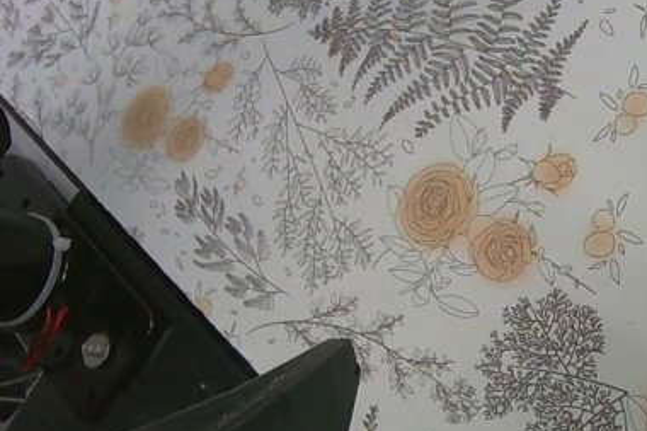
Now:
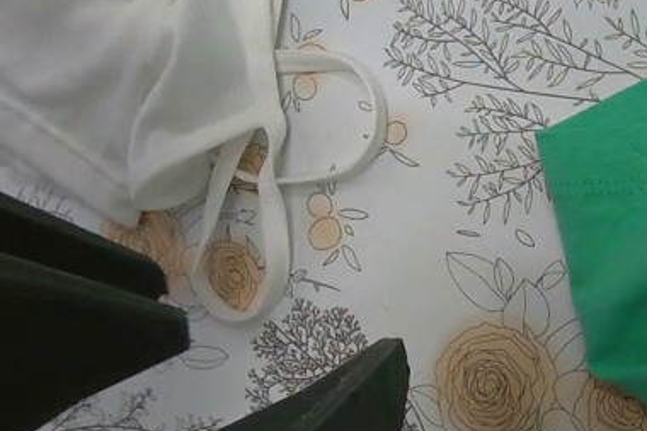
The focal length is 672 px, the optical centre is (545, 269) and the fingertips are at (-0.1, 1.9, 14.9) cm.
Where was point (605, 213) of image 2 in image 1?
out of view
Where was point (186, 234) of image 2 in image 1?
[481, 205]
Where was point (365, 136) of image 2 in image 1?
out of view
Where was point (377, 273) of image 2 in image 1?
[633, 291]
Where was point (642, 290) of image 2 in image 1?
out of view
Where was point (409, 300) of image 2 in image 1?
out of view
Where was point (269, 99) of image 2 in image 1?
[589, 123]
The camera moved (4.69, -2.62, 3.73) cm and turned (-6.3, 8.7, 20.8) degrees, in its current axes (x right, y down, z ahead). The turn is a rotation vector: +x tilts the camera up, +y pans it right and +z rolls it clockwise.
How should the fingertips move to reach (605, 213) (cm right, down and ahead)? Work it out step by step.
Match in image 1: out of view, so can't triangulate
Depth ≈ 19.6 cm
Right of the camera = (x − centre x) × depth ÷ focal length = (605 − 545) × 19.6 ÷ 672 = 1.8 cm
Down from the camera = (y − centre y) × depth ÷ focal length = (213 − 269) × 19.6 ÷ 672 = -1.6 cm
Offset = (right, down, depth) − fingertips = (1.8, -1.6, 19.6) − (-0.1, 1.9, 14.9) = (1.9, -3.5, 4.7) cm
Is that point where the fingertips would close? no
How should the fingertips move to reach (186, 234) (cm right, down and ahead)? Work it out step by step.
Match in image 1: (481, 205)
Lens distortion: small
Without the rotation = (481, 205) rotated by (6.3, -8.7, -20.8) degrees = (343, 175)
Disparity in x = 343 − 186 = 157 px
Pixels from centre = 343 − 545 = -202 px
Depth = (focal length × move right − pixels from centre × move ahead) ÷ disparity = (672 × 4.69 − (-202) × 3.73) ÷ 157 = (3151.68 − (-753.46)) ÷ 157 = 3905.14 ÷ 157 = 24.9 cm
Right of the camera ≈ -13.5 cm
Down from the camera ≈ -1.3 cm
Offset = (right, down, depth) − fingertips = (-13.5, -1.3, 24.9) − (-0.1, 1.9, 14.9) = (-13.4, -3.2, 10.0) cm
Is that point where the fingertips would close? no
